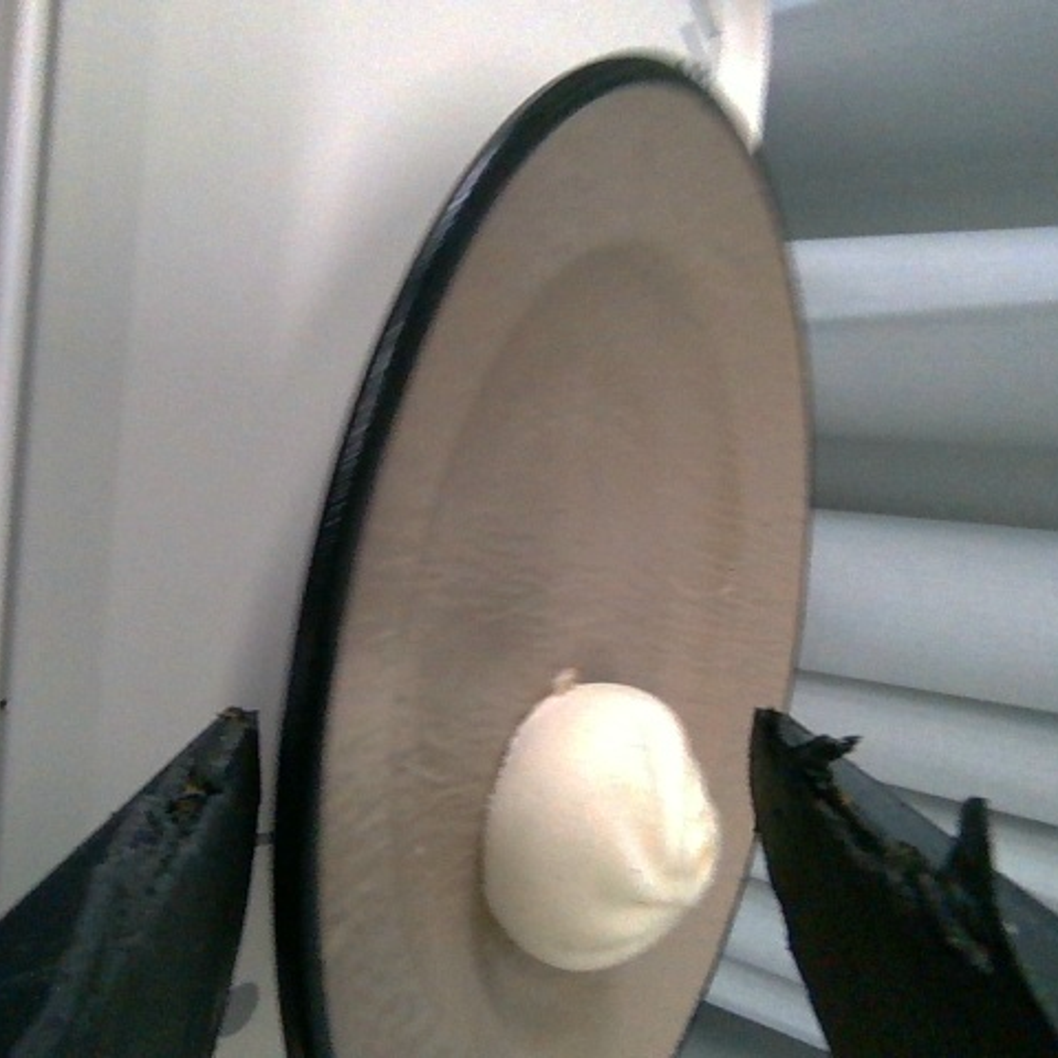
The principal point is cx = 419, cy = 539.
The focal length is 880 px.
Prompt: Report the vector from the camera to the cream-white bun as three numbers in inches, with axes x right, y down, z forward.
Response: (1.3, 2.1, 6.3)

